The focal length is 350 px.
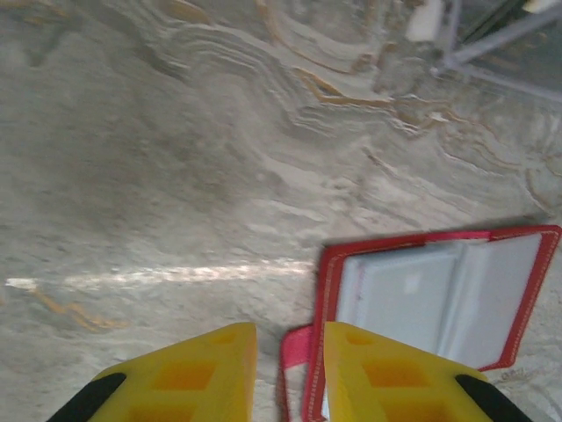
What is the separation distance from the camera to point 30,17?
8.8 cm

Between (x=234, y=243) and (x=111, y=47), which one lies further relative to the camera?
(x=234, y=243)

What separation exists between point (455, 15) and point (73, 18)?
135 millimetres

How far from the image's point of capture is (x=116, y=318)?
0.124 metres

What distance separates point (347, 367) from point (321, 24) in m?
0.107

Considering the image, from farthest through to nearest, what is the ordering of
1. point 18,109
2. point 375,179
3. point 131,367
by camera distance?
1. point 375,179
2. point 18,109
3. point 131,367

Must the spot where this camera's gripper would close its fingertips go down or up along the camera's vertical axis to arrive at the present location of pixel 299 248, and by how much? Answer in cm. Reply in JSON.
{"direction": "up", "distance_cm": 2.0}

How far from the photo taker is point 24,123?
9.5 centimetres

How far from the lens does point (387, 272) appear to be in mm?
156

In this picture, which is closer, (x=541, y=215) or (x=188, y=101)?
(x=188, y=101)

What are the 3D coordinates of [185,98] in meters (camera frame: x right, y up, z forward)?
(-0.032, 0.036, 0.109)

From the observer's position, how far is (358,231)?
155mm

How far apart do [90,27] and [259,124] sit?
0.183 feet

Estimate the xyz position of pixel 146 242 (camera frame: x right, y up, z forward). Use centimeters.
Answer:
(-4.8, -1.1, 11.9)

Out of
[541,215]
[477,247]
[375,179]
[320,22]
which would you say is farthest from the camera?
[541,215]

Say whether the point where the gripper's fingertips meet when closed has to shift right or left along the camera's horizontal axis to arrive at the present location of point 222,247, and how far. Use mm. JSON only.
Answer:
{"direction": "left", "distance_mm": 25}

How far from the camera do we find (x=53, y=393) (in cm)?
12.4

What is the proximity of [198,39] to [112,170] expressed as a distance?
48 millimetres

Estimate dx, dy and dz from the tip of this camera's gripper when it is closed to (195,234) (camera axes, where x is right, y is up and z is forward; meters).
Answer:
(-0.034, 0.027, 0.032)

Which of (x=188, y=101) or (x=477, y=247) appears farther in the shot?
(x=477, y=247)

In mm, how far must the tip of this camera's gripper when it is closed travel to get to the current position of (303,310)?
66

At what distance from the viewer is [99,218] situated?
11.1 cm

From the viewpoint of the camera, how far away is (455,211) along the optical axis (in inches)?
6.90

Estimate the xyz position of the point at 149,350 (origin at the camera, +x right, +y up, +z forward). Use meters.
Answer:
(-0.053, -0.054, 0.134)

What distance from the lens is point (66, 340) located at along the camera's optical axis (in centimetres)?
12.0

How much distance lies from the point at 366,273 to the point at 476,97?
0.095 metres
